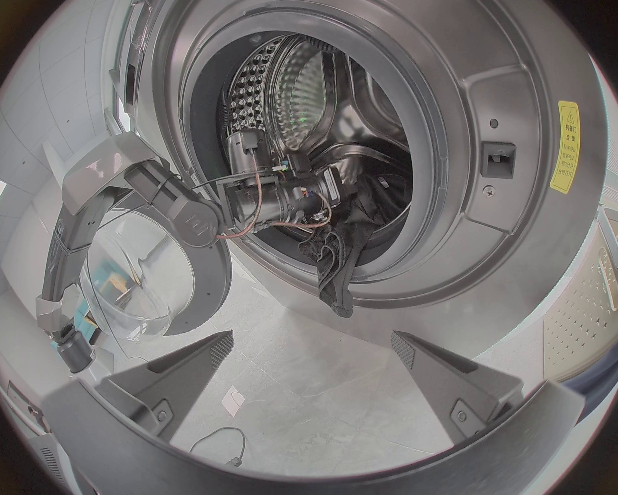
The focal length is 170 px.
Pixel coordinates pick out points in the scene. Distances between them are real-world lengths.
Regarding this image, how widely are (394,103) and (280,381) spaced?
0.617 m

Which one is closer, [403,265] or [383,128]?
[403,265]

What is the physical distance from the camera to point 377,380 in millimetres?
344

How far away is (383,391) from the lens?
1.042ft

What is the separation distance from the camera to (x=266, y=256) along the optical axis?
1.118 feet

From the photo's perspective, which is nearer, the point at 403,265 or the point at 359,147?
the point at 403,265

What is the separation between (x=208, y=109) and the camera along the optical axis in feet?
0.534

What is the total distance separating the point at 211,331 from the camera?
2.255 ft

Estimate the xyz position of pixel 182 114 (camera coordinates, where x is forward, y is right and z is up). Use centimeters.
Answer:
(14.4, -15.6, 16.4)

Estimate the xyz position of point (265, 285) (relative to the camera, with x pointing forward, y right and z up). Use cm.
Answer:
(49.8, -12.9, -11.6)

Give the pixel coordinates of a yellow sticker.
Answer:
(564, 147)

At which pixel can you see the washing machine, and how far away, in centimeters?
[451, 271], 13.0 centimeters

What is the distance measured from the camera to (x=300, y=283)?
1.108ft

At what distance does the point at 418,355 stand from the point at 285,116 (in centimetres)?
53.0

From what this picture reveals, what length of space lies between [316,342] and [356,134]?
0.573 metres

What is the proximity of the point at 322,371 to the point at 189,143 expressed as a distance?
58.2 cm

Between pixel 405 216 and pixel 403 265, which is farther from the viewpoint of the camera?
pixel 405 216

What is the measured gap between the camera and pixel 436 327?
7.93 inches

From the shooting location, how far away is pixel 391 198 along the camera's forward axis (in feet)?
0.906
